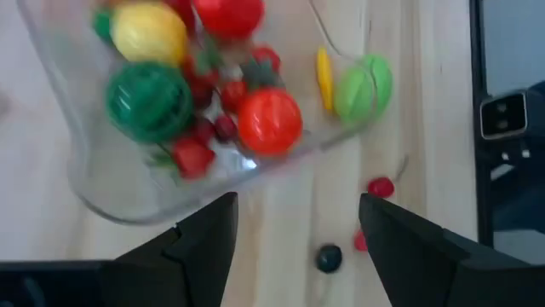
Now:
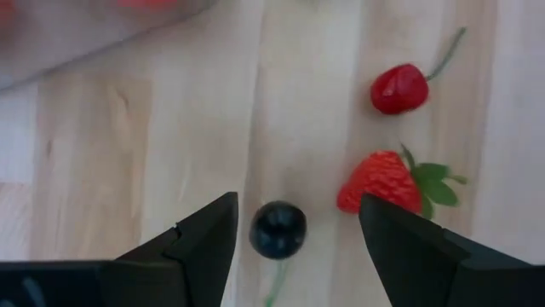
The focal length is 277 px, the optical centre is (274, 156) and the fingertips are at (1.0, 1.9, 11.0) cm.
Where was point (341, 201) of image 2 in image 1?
[357, 245]
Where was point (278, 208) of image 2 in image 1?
[329, 247]
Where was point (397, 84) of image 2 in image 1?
[378, 187]
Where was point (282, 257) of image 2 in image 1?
[330, 273]
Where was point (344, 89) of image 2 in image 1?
[353, 189]
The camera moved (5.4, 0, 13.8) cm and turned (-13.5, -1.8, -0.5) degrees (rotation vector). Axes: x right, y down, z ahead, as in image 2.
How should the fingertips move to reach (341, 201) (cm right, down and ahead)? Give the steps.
In image 1: (357, 245)
Lens distortion: small
Corrected for the turn = (357, 245) rotated by (13.5, 1.8, 0.5) degrees = (362, 178)
Disparity in y = 178 − 201 = -23 px
Pixels from centre = 178 − 156 = 22 px
Depth = (focal length × move down − pixels from centre × move ahead) ÷ disparity = (277 × 0 − 22 × 13.8) ÷ (-23) = (0 − 303.6) ÷ (-23) = -303.6 ÷ (-23) = 13.2 cm
Right of the camera = (x − centre x) × depth ÷ focal length = (341 − 274) × 13.2 ÷ 277 = 3.2 cm
Down from the camera = (y − centre y) × depth ÷ focal length = (201 − 156) × 13.2 ÷ 277 = 2.1 cm
Offset = (right, down, depth) − fingertips = (3.2, 2.1, 13.2) − (1.0, 1.9, 11.0) = (2.2, 0.2, 2.2) cm
Is that point where the fingertips would close? no
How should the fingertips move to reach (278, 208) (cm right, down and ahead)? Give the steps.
In image 1: (329, 247)
Lens distortion: small
Corrected for the turn = (329, 247) rotated by (13.5, 1.8, 0.5) degrees = (335, 180)
Disparity in x = 335 − 278 = 57 px
Pixels from centre = 335 − 274 = 61 px
Depth = (focal length × move right − pixels from centre × move ahead) ÷ disparity = (277 × 5.4 − 61 × 13.8) ÷ 57 = (1495.8 − 841.8) ÷ 57 = 654 ÷ 57 = 11.5 cm
Right of the camera = (x − centre x) × depth ÷ focal length = (278 − 274) × 11.5 ÷ 277 = 0.2 cm
Down from the camera = (y − centre y) × depth ÷ focal length = (208 − 156) × 11.5 ÷ 277 = 2.2 cm
Offset = (right, down, depth) − fingertips = (0.2, 2.2, 11.5) − (1.0, 1.9, 11.0) = (-0.8, 0.3, 0.5) cm
Is that point where the fingertips would close? yes
